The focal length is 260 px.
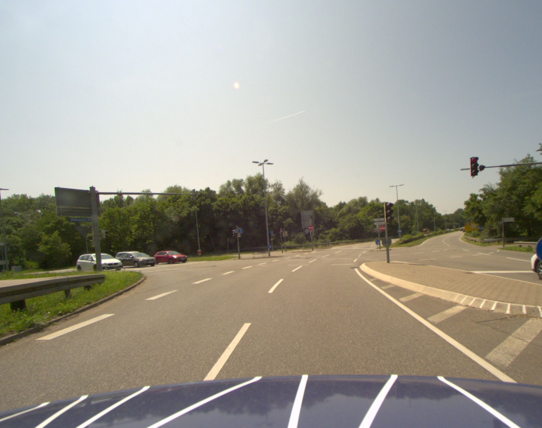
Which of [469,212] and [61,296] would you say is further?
[469,212]

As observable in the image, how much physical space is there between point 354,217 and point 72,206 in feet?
227

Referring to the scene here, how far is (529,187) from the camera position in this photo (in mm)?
27571

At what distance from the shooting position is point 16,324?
554 centimetres

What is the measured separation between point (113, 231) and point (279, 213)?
31.6 metres

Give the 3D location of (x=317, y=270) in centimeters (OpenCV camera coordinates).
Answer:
(261, 305, 1390)

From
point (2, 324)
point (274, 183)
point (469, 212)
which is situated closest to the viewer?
point (2, 324)

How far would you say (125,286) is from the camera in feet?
33.3

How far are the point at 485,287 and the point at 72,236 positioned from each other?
7860cm

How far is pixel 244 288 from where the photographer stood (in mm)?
9485

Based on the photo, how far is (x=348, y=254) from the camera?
26177 mm

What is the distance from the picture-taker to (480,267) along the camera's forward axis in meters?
11.2

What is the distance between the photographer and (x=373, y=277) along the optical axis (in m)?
10.2

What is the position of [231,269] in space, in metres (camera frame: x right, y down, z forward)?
(-2.43, 3.61, 17.19)

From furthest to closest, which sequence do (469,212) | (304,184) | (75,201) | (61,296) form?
(304,184)
(469,212)
(75,201)
(61,296)

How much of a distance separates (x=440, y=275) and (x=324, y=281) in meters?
4.40

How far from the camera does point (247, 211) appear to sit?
172 ft

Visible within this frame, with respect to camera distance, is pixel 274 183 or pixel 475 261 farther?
pixel 274 183

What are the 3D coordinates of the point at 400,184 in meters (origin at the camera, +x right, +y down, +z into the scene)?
(22.02, -5.00, 42.67)

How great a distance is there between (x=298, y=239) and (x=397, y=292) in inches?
1987

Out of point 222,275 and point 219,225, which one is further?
point 219,225

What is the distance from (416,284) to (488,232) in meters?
38.1

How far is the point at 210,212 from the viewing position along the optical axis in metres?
51.2
